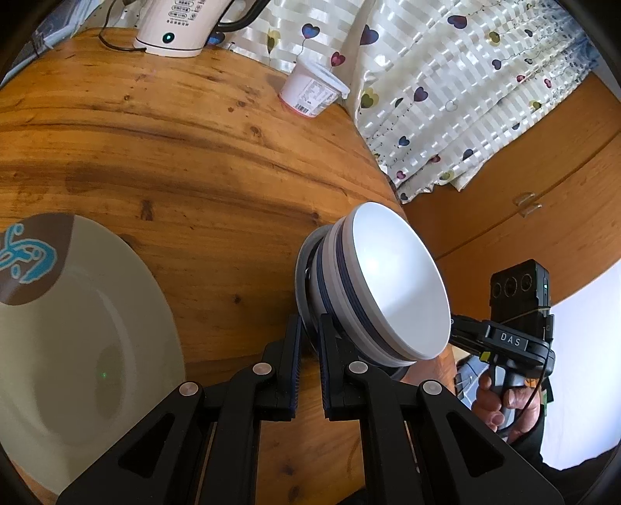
| the surface at x=352, y=432/the heart-print curtain seen at x=446, y=78 closer to camera | The surface at x=352, y=432. |
| the heart-print curtain seen at x=446, y=78 → the surface at x=290, y=123 length | 70.0 centimeters. |
| estimated depth of the surface at x=322, y=115 | 44.6 centimeters. |
| the surface at x=290, y=123 depth | 33.4 centimeters. |
| the surface at x=118, y=367 z distance from camera | 7.8 centimeters. |
| dist the surface at x=322, y=115 to the surface at x=118, y=367 | 53.1 centimeters. |
| distance from camera to the surface at x=108, y=238 | 9.2 centimeters. |
